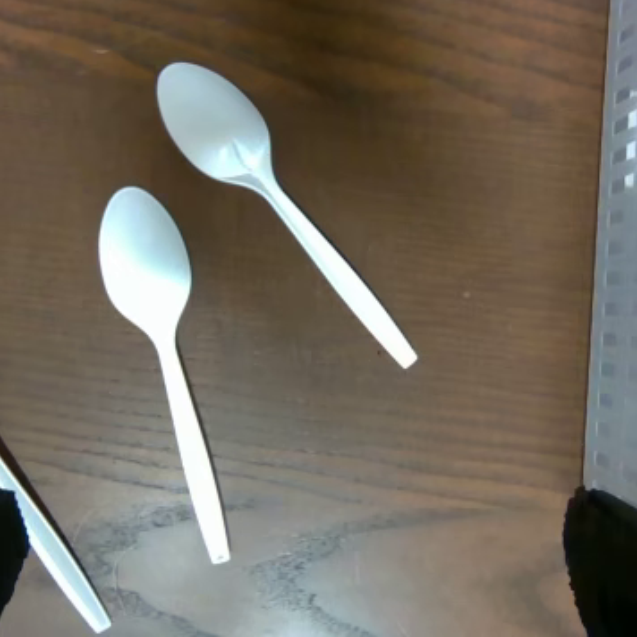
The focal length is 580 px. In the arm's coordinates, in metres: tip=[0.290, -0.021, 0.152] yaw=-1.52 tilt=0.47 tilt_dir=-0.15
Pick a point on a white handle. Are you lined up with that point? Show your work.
White handle: pixel (188, 433)
Where the gripper would land: (247, 393)
Offset right in the image: about -0.026 m
Offset up in the image: about -0.018 m
Image right, in the arm's axes = (cos(yaw), sin(yaw)) = (cos(-1.52), sin(-1.52)) = (0.051, -0.999)
Image up, in the arm's axes = (-sin(yaw), cos(yaw)) = (0.999, 0.051)
Move = offset right * image right + offset up * image up = -0.026 * (0.051, -0.999) + (-0.018) * (0.999, 0.051) = (-0.019, 0.025) m
Target = tip + move = (0.290, -0.021) + (-0.019, 0.025) = (0.271, 0.004) m
Distance to move = sqrt((-0.019)^2 + 0.025^2) = 0.031 m
Lined up (within 0.02 m)? 0.031 >= 0.02, so no
